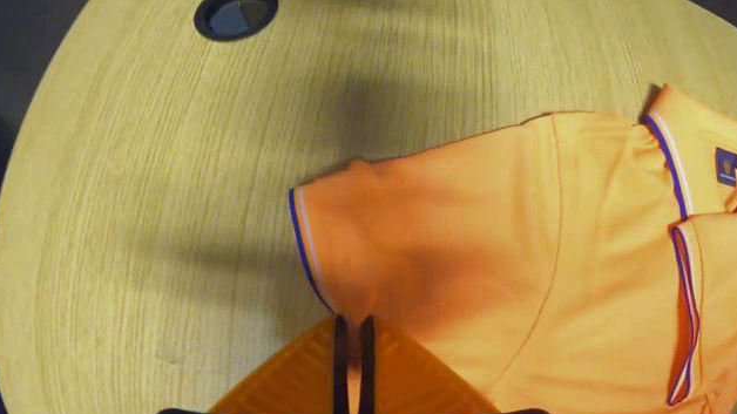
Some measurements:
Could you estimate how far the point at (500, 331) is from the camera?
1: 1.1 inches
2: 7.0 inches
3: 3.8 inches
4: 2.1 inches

2

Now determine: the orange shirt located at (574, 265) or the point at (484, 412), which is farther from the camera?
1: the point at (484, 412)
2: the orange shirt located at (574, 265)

2

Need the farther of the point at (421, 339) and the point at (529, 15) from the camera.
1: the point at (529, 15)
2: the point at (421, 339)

1

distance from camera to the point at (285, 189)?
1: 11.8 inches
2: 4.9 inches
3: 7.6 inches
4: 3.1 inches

3

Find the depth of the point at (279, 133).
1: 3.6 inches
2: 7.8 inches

2

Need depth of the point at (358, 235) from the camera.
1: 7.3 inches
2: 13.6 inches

1

